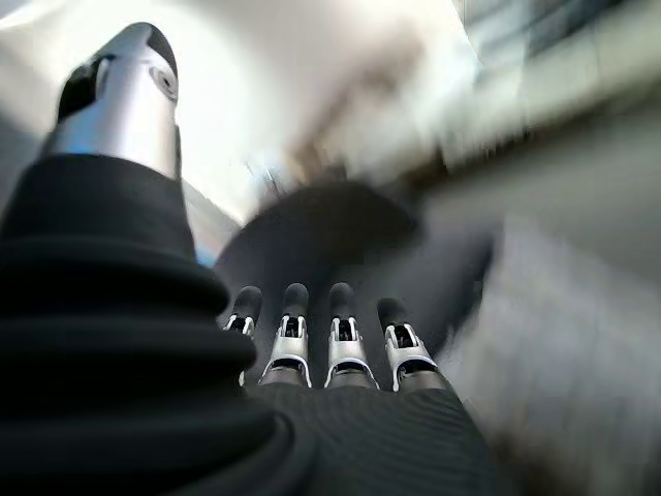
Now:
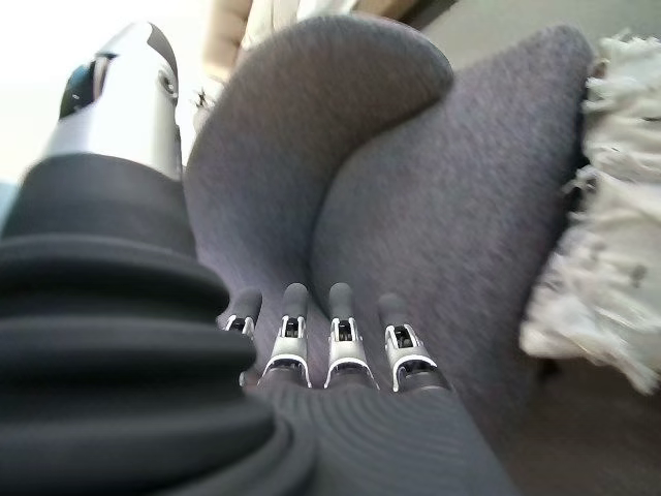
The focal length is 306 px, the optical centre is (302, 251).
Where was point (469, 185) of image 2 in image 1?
[404, 276]
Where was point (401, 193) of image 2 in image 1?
[370, 272]
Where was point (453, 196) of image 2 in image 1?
[395, 281]
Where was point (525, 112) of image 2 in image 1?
[443, 242]
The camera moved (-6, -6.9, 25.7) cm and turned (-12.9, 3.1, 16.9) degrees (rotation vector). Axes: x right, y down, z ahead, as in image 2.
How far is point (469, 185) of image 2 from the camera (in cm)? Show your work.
Same point in image 1: (404, 276)
Lens distortion: small
Corrected for the turn = (404, 276) rotated by (12.9, -3.1, -16.9) degrees = (380, 179)
Disparity in x = 380 − 469 = -89 px
Pixels from centre = 380 − 302 = 78 px
Depth = (focal length × move right − pixels from centre × move ahead) ÷ disparity = (306 × (-6) − 78 × 25.7) ÷ (-89) = (-1836 − 2004.6) ÷ (-89) = -3840.6 ÷ (-89) = 43.2 cm
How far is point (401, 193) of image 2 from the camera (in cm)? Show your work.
Same point in image 1: (370, 272)
Lens distortion: small
Corrected for the turn = (370, 272) rotated by (12.9, -3.1, -16.9) degrees = (347, 185)
Disparity in x = 347 − 401 = -54 px
Pixels from centre = 347 − 302 = 45 px
Depth = (focal length × move right − pixels from centre × move ahead) ÷ disparity = (306 × (-6) − 45 × 25.7) ÷ (-54) = (-1836 − 1156.5) ÷ (-54) = -2992.5 ÷ (-54) = 55.4 cm
